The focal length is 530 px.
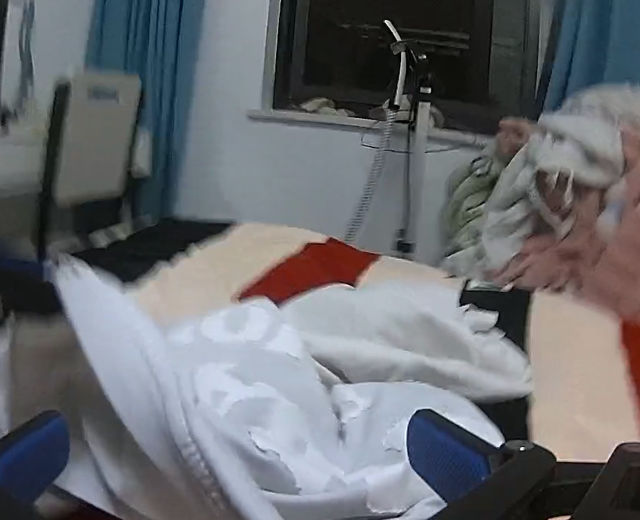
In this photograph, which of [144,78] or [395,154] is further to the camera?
[144,78]

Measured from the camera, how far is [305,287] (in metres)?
0.554

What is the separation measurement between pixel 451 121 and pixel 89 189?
1.180 metres

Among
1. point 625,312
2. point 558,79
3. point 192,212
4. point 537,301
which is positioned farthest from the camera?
point 192,212

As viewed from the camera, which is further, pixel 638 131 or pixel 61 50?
pixel 61 50

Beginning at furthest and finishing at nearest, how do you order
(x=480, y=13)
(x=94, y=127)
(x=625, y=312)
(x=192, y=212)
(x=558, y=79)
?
(x=192, y=212), (x=480, y=13), (x=558, y=79), (x=94, y=127), (x=625, y=312)

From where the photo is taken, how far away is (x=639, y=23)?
4.424 ft

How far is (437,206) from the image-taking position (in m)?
1.614

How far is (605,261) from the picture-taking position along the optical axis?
3.347 ft

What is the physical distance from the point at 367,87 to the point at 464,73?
1.174ft

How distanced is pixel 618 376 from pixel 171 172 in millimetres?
1764

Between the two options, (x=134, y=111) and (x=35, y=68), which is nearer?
(x=134, y=111)

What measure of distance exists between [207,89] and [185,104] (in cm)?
10.2

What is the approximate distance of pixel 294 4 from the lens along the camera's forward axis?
1842 mm

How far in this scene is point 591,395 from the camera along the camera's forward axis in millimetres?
409

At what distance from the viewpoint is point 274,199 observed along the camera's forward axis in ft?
6.189

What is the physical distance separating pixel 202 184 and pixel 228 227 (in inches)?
52.35

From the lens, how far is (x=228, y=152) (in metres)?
1.930

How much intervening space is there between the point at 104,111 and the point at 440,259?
1.060 metres

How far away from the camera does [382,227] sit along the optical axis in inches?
65.37

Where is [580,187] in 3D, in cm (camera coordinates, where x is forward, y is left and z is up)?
(112.9, -61.2, 17.2)

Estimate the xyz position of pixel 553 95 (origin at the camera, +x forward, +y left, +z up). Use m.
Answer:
(1.488, -0.736, 0.509)

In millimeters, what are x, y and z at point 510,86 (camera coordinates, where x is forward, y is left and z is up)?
(1720, -684, 605)
